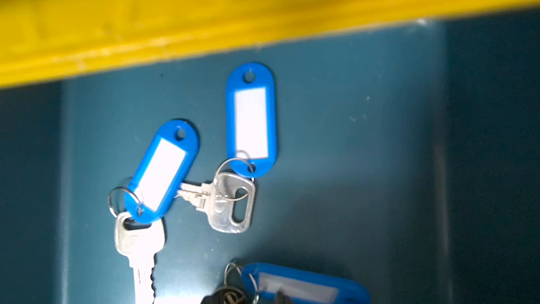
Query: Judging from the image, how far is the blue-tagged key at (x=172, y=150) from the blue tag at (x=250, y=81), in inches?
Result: Approximately 2.0in.
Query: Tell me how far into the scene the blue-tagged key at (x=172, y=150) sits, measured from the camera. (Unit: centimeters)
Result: Depth: 11.2cm.
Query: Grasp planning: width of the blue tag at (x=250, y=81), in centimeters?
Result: I'd put it at 2.3cm.
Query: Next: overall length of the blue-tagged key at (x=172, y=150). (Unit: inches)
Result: around 2.1in
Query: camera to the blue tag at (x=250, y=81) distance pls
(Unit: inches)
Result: Estimated at 4.4in.
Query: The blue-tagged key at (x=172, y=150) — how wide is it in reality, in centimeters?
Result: Roughly 2.2cm.
